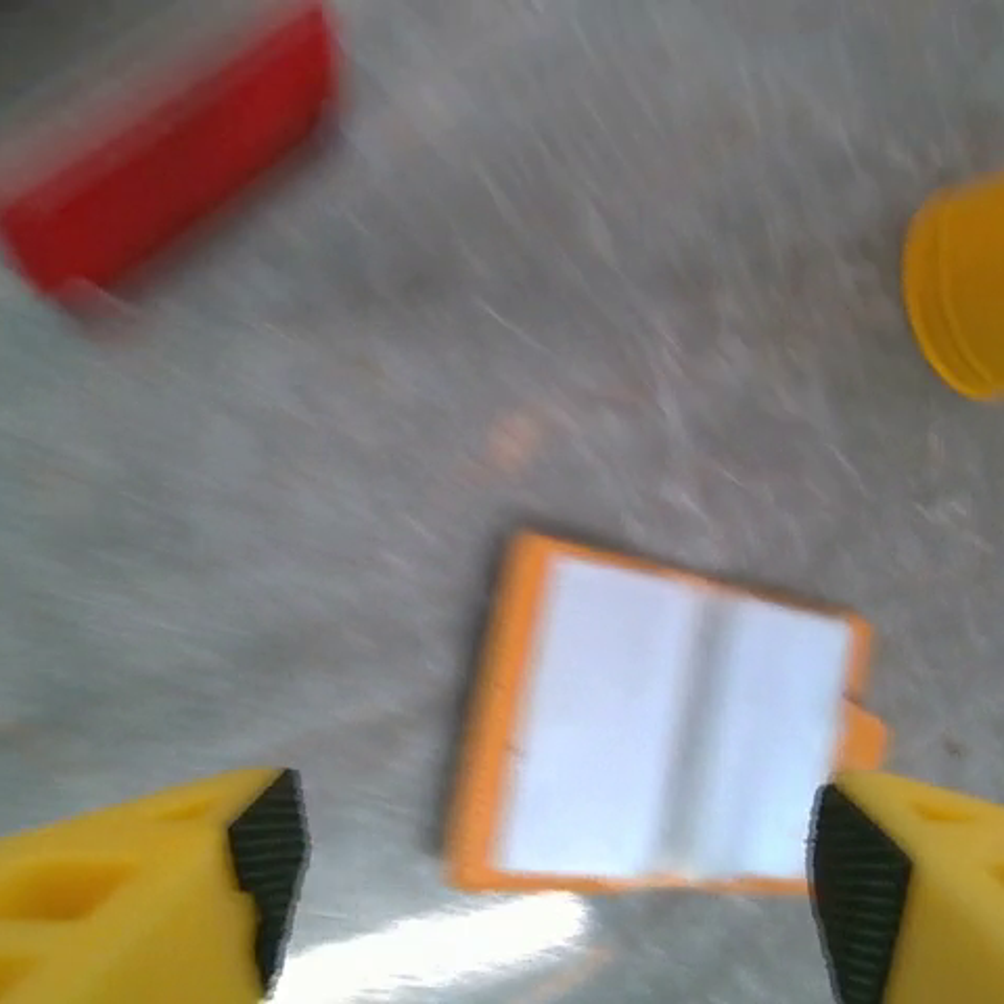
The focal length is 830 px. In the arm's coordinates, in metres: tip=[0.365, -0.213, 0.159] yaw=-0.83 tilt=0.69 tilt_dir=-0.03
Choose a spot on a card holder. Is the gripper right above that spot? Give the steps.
Card holder: pixel (672, 735)
Going straight down, the gripper lands at: (288, 648)
Error right in the image ≈ 0.120 m
Error up in the image ≈ -0.038 m
Image right, in the arm's axes = (cos(yaw), sin(yaw)) = (cos(-0.83), sin(-0.83)) = (0.675, -0.738)
Image up, in the arm's axes = (-sin(yaw), cos(yaw)) = (0.738, 0.675)
Move = error right × image right + error up × image up = 0.120 × (0.675, -0.738) + (-0.038) × (0.738, 0.675) = (0.053, -0.114) m
New position = tip + move = (0.365, -0.213) + (0.053, -0.114) = (0.418, -0.327) m
Distance to move = √(0.053² + (-0.114)²) = 0.126 m
Lined up (within 0.02 m)? 0.126 ≥ 0.02, so no
